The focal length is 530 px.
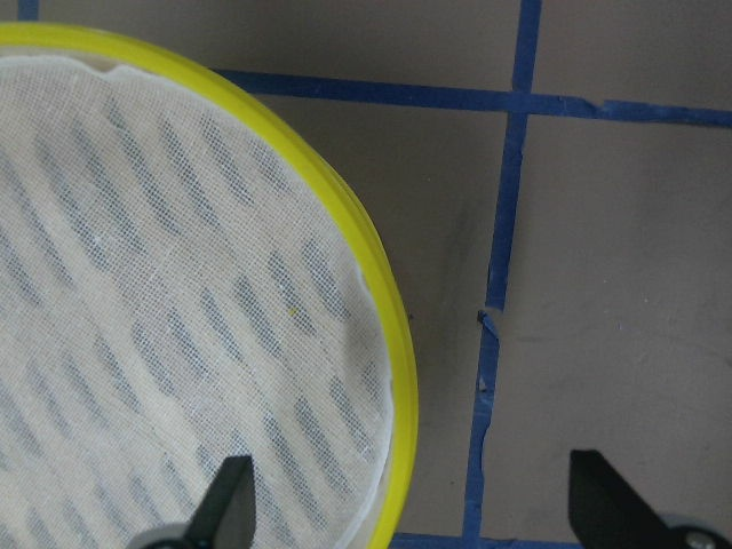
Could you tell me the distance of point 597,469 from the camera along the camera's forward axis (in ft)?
0.434

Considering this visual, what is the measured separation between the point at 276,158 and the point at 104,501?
14.7cm

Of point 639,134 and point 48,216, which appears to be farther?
point 639,134

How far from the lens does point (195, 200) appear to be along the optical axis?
0.600ft

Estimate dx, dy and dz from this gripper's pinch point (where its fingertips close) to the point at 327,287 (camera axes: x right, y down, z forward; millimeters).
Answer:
(-25, -53, 19)

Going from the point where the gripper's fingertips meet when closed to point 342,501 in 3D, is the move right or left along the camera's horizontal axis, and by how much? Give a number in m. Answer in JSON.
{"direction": "left", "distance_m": 0.021}

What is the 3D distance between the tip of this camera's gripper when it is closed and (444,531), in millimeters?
162

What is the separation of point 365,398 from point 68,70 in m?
0.144

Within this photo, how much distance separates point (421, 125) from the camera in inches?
10.27

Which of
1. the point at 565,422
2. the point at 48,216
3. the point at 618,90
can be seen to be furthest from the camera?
the point at 565,422

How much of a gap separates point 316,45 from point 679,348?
0.792 ft

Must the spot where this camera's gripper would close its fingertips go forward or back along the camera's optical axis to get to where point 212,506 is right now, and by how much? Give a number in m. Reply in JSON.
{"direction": "back", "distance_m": 0.041}

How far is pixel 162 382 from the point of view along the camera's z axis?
19.6 centimetres

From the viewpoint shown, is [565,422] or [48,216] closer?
[48,216]

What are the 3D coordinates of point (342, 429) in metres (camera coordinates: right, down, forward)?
(-0.009, 0.056, 0.193)

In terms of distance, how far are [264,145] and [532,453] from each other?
219 mm

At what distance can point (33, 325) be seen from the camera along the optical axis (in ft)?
0.630

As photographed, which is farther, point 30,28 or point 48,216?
point 48,216

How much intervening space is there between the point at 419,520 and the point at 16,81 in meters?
0.273

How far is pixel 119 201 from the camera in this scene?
0.184 metres

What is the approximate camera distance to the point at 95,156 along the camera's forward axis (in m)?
0.179

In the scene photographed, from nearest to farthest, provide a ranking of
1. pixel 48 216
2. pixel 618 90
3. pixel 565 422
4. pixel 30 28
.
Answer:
pixel 30 28, pixel 48 216, pixel 618 90, pixel 565 422

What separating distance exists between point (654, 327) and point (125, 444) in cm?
25.5

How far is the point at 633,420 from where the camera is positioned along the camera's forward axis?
11.22 inches

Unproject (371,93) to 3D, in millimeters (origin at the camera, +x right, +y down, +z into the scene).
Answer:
(1, -88, 259)

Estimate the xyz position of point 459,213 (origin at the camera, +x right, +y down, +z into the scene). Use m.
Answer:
(0.046, -0.031, 0.268)

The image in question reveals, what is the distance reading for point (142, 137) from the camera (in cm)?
17.6
